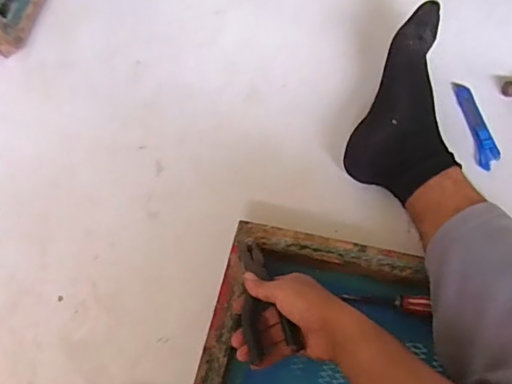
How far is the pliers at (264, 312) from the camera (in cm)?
56.0
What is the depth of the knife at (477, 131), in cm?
70.3
